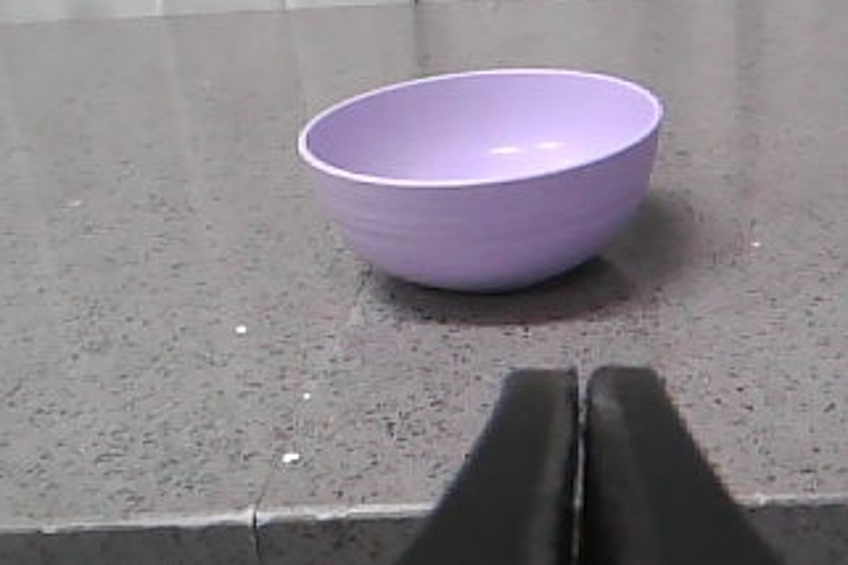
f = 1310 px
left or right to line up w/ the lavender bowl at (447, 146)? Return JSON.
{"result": "left"}
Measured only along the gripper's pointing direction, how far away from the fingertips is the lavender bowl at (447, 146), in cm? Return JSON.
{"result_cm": 39.3}
